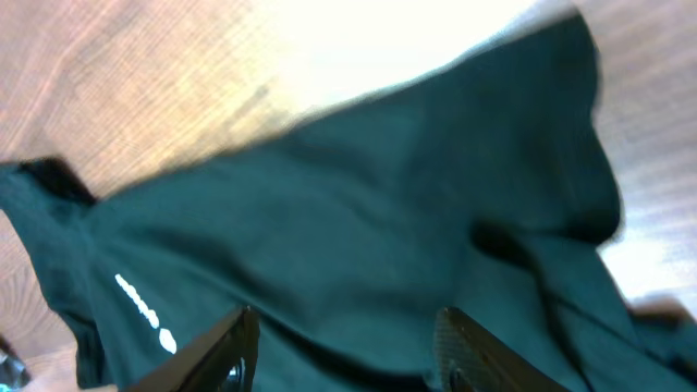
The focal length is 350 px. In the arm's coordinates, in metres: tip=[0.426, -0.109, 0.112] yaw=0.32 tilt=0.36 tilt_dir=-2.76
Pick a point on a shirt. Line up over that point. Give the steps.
Shirt: at (381, 196)
Going straight down, the gripper lands at: (421, 172)
Gap right in the image: about -0.022 m
Gap up in the image: about -0.018 m
Image right, in the arm's axes = (cos(yaw), sin(yaw)) = (cos(0.32), sin(0.32)) = (0.949, 0.315)
Image up, in the arm's axes = (-sin(yaw), cos(yaw)) = (-0.315, 0.949)
Move = gap right * image right + gap up * image up = -0.022 * (0.949, 0.315) + (-0.018) * (-0.315, 0.949) = (-0.015, -0.024) m
New position = tip + move = (0.426, -0.109) + (-0.015, -0.024) = (0.411, -0.133) m
Length of the move = sqrt((-0.015)^2 + (-0.024)^2) = 0.028 m
Lined up before the move (within 0.02 m)? 0.028 >= 0.02, so no
